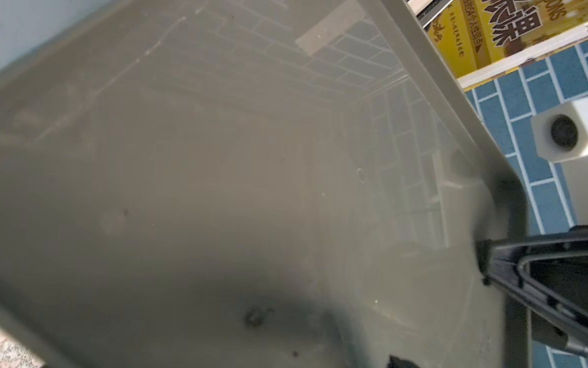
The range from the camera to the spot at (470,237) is 0.187 metres.
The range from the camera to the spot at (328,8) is 0.142 metres.
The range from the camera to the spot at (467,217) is 0.190 metres.
